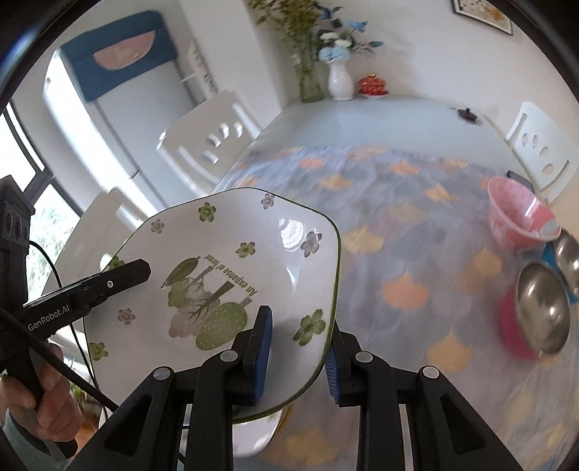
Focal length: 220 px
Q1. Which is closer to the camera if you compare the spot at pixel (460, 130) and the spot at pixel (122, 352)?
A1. spot at pixel (122, 352)

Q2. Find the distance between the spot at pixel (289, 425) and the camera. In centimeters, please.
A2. 18.9

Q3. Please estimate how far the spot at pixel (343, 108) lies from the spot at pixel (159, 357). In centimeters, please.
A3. 77.9

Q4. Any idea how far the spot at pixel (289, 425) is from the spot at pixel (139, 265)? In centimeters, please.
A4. 21.3

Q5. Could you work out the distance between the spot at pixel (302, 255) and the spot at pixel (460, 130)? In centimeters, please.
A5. 66.1

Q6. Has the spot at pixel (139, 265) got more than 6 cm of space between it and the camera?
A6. yes

